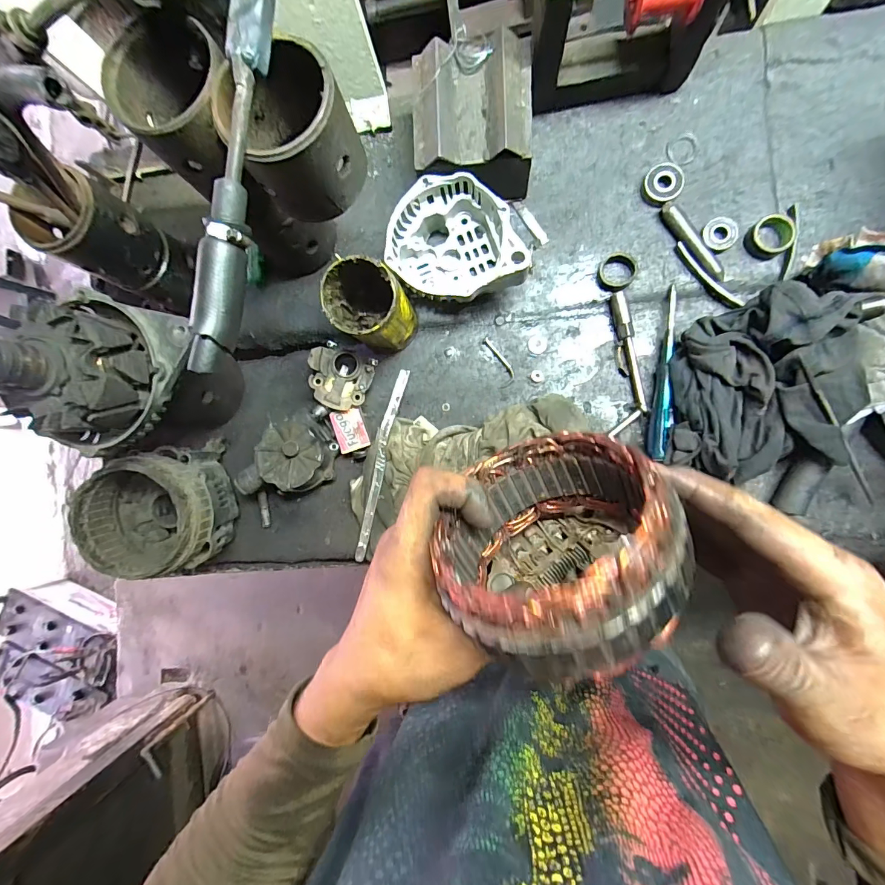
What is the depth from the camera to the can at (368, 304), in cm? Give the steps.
Opposite edges: (321, 308), (414, 308)
Physical size across the view: about 10.1 cm
Apparent size = 414 - 321 = 93 px
Focal length: about 410 px
Distance = focal length * physical size / apparent size = 410 * 10.1 / 93 = 44.5 cm
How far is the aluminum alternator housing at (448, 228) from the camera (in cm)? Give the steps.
Opposite edges: (383, 252), (532, 252)
Physical size across the view: about 16.3 cm
Apparent size = 532 - 383 = 149 px
Distance = focal length * physical size / apparent size = 410 * 16.3 / 149 = 44.9 cm
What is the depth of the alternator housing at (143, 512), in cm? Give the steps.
Opposite edges: (68, 512), (239, 512)
Physical size across the view: about 19.9 cm
Apparent size = 239 - 68 = 171 px
Distance = focal length * physical size / apparent size = 410 * 19.9 / 171 = 47.7 cm
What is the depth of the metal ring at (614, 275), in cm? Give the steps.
Opposite edges: (596, 272), (636, 272)
Physical size across the view: about 4.4 cm
Apparent size = 636 - 596 = 40 px
Distance = focal length * physical size / apparent size = 410 * 4.4 / 40 = 45.1 cm
